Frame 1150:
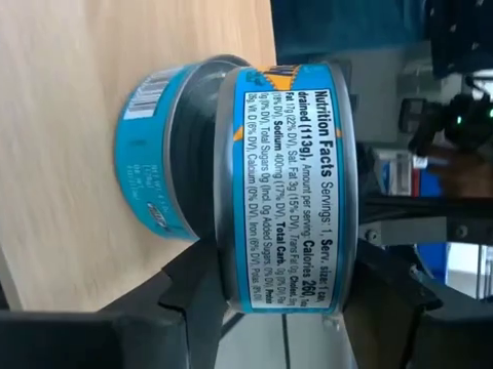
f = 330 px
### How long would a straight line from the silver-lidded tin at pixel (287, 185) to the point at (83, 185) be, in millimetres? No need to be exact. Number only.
88

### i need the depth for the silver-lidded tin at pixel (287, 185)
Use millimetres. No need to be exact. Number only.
77

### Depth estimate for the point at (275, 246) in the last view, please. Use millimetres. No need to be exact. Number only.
79

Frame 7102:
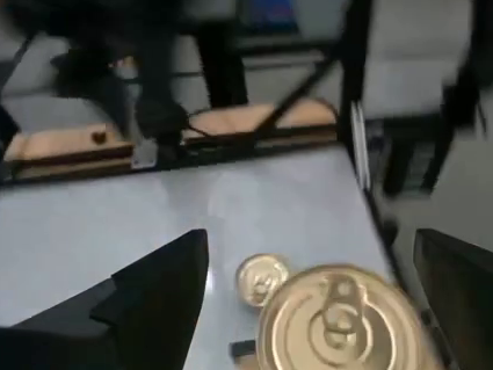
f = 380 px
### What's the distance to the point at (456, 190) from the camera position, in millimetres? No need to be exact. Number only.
1658

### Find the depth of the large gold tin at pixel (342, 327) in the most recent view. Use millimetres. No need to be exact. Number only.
187

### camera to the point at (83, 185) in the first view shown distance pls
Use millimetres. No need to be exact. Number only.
128

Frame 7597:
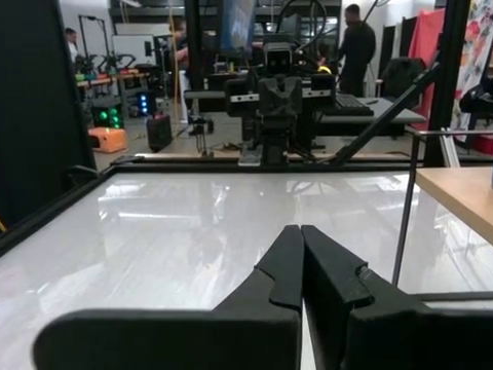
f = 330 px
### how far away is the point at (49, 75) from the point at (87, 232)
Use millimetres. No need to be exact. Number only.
1300

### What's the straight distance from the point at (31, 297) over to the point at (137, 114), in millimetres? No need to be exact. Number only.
4946

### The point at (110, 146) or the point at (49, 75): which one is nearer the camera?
point at (49, 75)

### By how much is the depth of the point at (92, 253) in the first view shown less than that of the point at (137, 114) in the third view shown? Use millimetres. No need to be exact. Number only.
4891

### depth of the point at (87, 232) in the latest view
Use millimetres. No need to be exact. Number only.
551

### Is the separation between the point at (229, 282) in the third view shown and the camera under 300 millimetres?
no

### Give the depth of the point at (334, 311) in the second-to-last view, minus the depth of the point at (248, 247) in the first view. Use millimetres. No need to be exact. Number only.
112

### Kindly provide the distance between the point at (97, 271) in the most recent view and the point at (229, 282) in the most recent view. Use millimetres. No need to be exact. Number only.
180

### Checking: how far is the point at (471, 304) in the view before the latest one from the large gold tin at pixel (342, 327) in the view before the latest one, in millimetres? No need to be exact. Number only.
120

